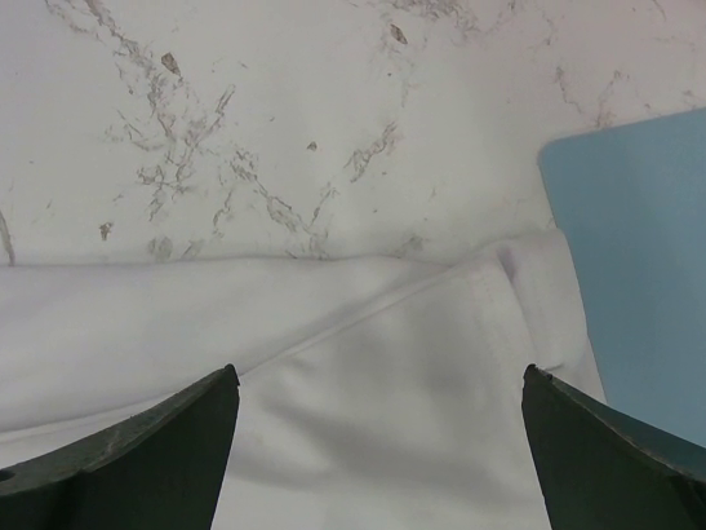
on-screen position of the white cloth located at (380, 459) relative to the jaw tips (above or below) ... below
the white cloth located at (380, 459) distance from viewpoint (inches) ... 9.7
